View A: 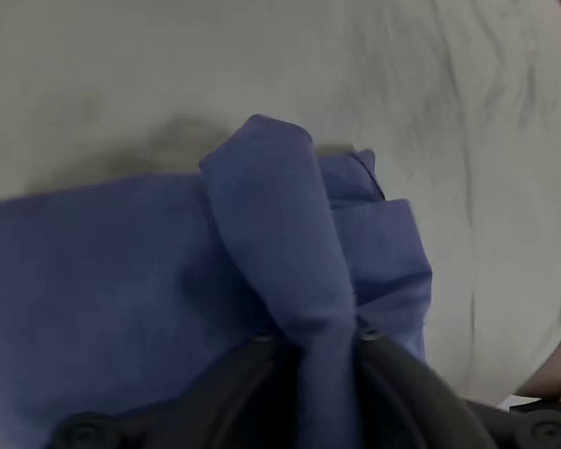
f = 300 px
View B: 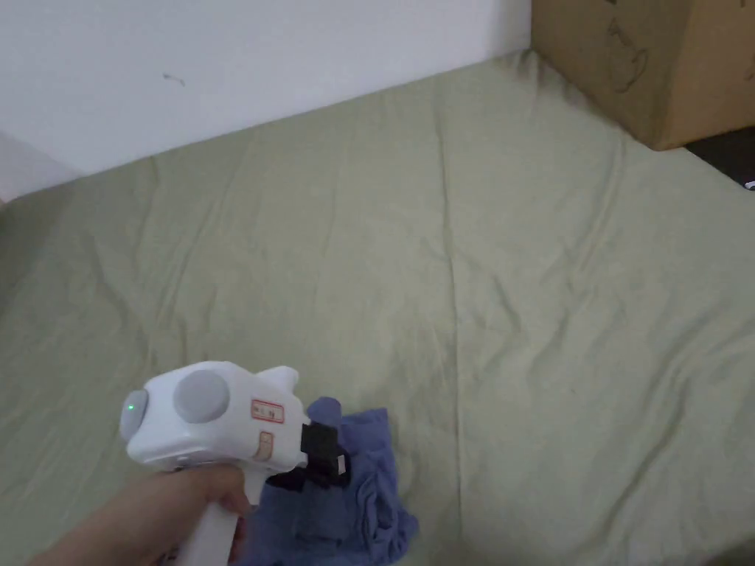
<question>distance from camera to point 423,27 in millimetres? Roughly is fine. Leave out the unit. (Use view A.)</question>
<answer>188</answer>
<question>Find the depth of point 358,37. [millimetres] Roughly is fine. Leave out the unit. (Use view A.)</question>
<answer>172</answer>
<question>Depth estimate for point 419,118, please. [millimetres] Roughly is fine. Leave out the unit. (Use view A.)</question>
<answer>175</answer>
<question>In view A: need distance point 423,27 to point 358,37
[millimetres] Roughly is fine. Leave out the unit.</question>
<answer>70</answer>
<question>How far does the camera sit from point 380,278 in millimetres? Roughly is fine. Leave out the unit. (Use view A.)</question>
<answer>131</answer>
